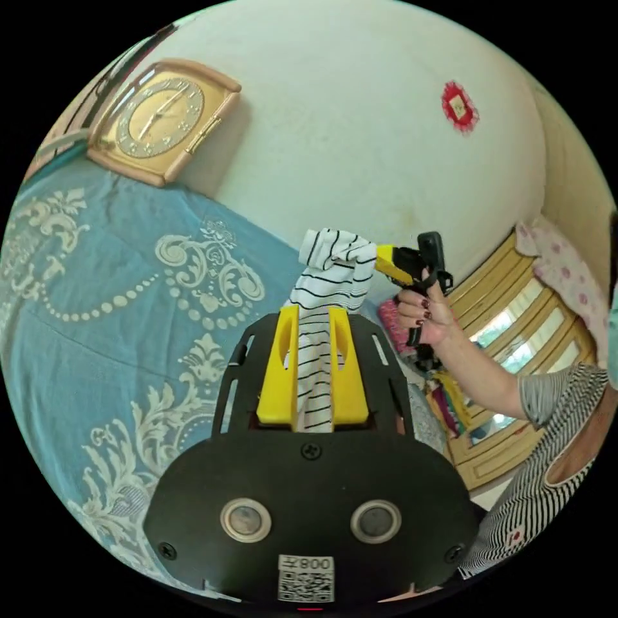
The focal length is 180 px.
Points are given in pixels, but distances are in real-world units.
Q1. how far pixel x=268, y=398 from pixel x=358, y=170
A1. 81.3 cm

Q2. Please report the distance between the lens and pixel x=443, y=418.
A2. 83.2 cm

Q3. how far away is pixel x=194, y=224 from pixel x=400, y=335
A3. 109.7 cm

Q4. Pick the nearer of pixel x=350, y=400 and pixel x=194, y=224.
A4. Pixel x=350, y=400

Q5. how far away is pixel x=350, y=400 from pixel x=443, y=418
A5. 125.2 cm

